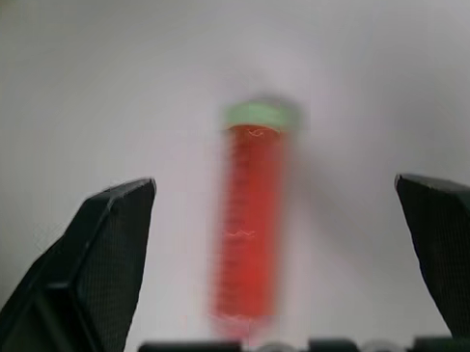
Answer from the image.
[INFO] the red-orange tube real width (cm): 2.7
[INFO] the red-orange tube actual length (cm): 10.9
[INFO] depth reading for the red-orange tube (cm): 17.7
